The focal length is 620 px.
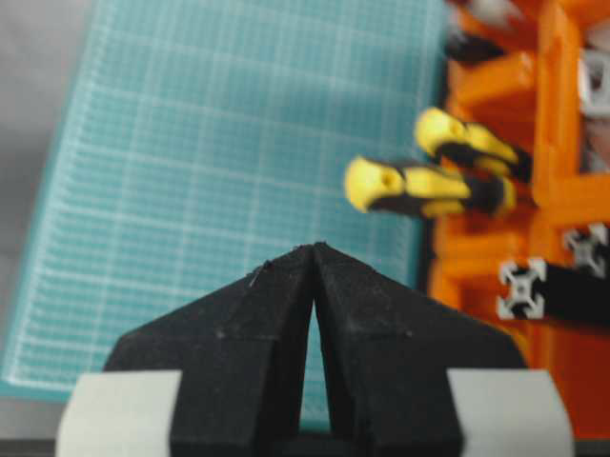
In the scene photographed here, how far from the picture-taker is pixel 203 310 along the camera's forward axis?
0.326 feet

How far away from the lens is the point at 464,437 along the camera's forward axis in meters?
0.077

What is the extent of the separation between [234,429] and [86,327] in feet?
1.300

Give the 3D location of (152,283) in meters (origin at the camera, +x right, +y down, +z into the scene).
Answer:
(-0.109, 0.034, 0.454)

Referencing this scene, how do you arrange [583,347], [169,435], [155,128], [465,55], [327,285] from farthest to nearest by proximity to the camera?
1. [155,128]
2. [465,55]
3. [583,347]
4. [327,285]
5. [169,435]

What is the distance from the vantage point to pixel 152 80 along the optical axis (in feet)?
1.602

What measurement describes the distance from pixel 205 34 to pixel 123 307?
0.751 ft

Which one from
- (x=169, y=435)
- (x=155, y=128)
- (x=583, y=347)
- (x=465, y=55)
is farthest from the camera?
(x=155, y=128)

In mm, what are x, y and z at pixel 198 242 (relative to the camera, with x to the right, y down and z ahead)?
(-77, 4, 467)

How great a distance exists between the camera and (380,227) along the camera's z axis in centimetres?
49.1

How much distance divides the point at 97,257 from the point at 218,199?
0.099 metres

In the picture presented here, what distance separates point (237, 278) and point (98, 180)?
0.376 meters

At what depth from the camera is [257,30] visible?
513 mm

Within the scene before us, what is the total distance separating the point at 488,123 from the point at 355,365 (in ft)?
0.980

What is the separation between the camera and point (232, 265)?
0.468m

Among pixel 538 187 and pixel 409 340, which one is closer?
pixel 409 340

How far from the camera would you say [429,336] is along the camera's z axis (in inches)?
3.44

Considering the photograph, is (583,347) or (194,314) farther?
(583,347)

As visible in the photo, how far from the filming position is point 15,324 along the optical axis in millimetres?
429

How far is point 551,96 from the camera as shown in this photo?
279 mm

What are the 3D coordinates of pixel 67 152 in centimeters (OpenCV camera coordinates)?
(-17.4, -6.3, 46.0)

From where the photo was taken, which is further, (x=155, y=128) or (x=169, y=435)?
(x=155, y=128)

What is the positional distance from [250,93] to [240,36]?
5.1 centimetres
